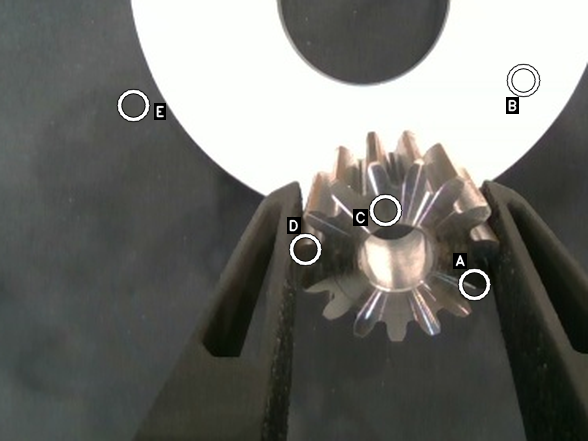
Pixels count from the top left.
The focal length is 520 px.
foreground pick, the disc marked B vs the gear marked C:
The gear.
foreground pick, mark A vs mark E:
Mark A.
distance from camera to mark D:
111 mm.
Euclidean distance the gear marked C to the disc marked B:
78 mm.
